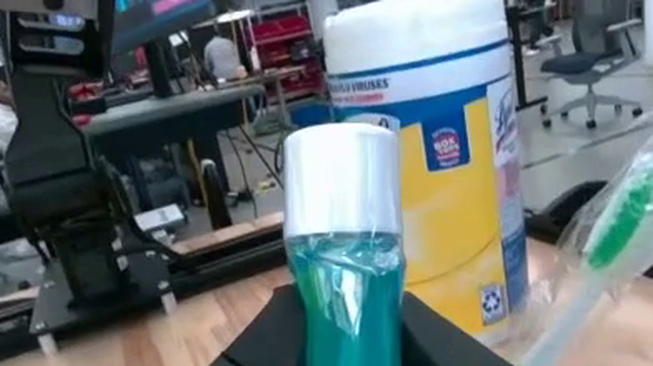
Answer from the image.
[request] Of the two, point x=450, y=90 and the white cap at pixel x=342, y=182, which one is farther back?
[reply] point x=450, y=90
[request] Distance from camera to the wrapped green toothbrush at pixel x=628, y=228: does it exceed 0.23 m?
[reply] no
[request] What's the distance to point x=508, y=103 from the camera position?
[reply] roughly 0.32 m
[request] Where along the depth axis is the teal toothpaste tube at pixel x=347, y=301, counting from the camera?
[reply] roughly 0.09 m
[request] How far is the teal toothpaste tube at pixel x=347, y=301 located from point x=160, y=97?
[reply] roughly 1.35 m
[request] How far is the white cap at pixel x=342, y=182 from the wrapped green toothbrush at pixel x=628, y=228?
[reply] roughly 0.06 m
[request] In the actual world, point x=605, y=291 is how far from point x=37, y=343?
[reply] roughly 0.47 m
